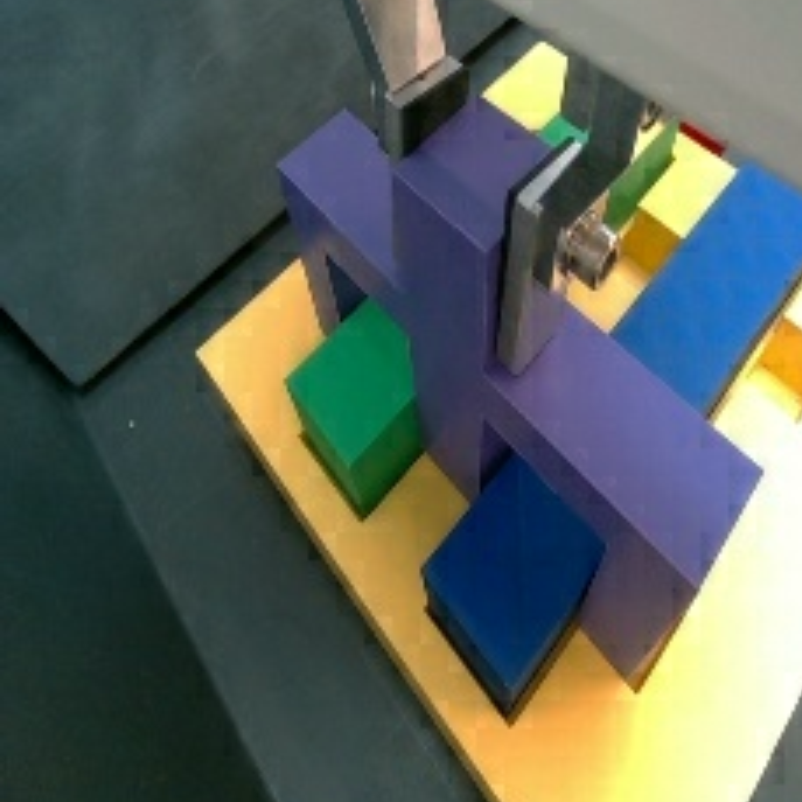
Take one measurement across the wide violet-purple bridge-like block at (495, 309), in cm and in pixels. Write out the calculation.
Physical span ~ 15.5 cm
Edge pixels: (336, 120), (710, 565)
Span in pixels = sqrt((710 - 336)**2 + (565 - 120)**2) = 581 px
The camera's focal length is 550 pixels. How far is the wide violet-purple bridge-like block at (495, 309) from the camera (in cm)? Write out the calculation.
Depth = focal length * physical span / span in pixels = 550 * 15.5 / 581 = 14.7 cm
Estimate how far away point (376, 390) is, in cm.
18.7
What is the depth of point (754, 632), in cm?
17.6
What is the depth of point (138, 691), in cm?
19.5
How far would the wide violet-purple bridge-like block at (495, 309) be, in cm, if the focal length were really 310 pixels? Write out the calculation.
Depth = focal length * physical span / span in pixels = 310 * 15.5 / 581 = 8.3 cm
